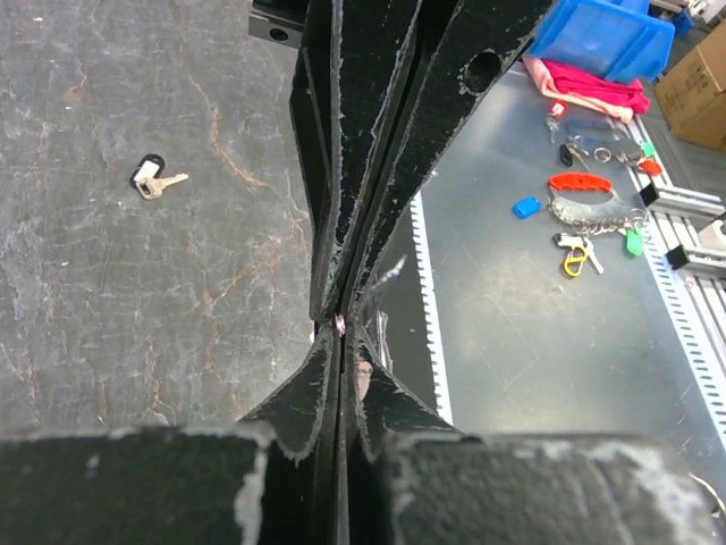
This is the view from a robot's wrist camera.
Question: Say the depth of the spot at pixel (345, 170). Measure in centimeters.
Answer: Estimated at 12.0 centimeters.

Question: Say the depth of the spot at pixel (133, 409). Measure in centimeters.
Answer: Estimated at 37.7 centimeters.

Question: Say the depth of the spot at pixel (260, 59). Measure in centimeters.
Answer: Estimated at 63.9 centimeters.

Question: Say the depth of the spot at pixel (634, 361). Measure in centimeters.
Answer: Estimated at 57.5 centimeters.

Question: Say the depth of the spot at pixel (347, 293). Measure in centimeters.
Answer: Estimated at 13.8 centimeters.

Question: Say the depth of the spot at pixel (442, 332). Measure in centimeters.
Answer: Estimated at 50.9 centimeters.

